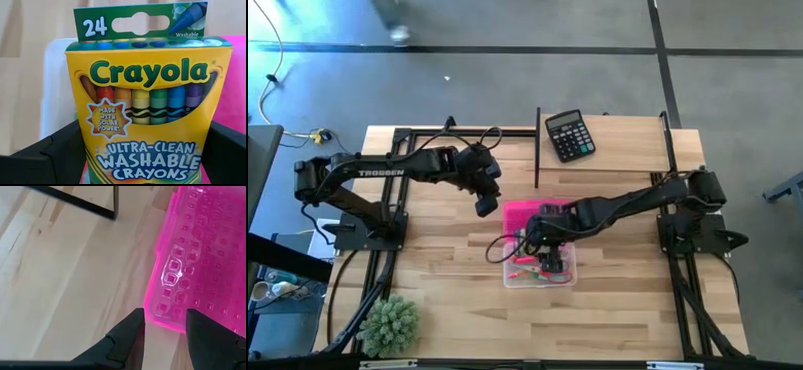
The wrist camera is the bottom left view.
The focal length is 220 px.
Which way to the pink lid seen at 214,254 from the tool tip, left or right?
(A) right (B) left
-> A
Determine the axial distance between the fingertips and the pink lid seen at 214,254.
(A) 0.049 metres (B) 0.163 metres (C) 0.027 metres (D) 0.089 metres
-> B
